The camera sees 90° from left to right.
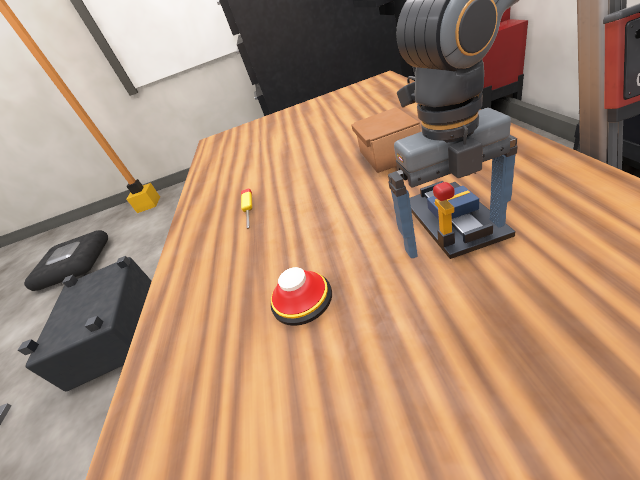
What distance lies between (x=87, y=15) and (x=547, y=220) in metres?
3.647

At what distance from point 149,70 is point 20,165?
1694mm

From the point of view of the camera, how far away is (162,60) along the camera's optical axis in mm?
2975

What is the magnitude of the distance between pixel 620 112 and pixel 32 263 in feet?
13.942

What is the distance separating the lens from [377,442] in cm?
38.2

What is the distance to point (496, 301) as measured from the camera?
47.7cm

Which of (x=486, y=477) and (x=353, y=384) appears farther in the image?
(x=353, y=384)

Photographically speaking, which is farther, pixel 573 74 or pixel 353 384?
pixel 573 74

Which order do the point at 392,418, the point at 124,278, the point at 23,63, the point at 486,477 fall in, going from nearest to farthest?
the point at 486,477 → the point at 392,418 → the point at 124,278 → the point at 23,63

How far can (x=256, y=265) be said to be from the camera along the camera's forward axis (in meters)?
0.704

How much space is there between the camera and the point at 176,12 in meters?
2.795

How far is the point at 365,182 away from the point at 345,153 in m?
0.209

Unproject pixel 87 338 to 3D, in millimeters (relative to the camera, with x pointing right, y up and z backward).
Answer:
(-1158, -491, -1605)

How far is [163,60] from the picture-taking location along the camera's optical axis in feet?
9.764

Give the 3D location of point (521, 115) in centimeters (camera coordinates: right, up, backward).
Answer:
(158.5, 97.9, -253.4)

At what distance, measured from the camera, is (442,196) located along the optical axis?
0.500 m

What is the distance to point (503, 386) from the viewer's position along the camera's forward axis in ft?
1.276

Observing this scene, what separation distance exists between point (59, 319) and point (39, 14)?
2603 millimetres

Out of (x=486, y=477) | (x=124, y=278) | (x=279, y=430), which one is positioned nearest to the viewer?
(x=486, y=477)

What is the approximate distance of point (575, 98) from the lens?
213.9cm

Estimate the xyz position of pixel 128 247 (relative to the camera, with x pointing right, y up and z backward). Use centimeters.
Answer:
(-167.7, -6.6, -282.2)

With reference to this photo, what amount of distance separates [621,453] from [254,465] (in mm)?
393
